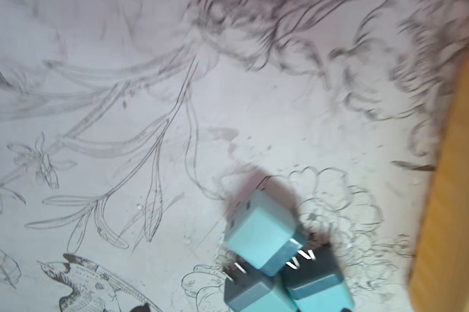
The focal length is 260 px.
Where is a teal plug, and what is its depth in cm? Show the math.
Location: (256, 297)
Edges: (231, 309), (280, 278)
Size in pixels = sqrt((280 - 231)^2 + (309 - 278)^2) = 58 px
Real size ≈ 4.4 cm
Depth = focal length * real size / size in pixels = 260 * 4.4 / 58 = 19.7 cm
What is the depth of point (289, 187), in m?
0.19
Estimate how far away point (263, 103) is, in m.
0.16
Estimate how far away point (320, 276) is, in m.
0.18
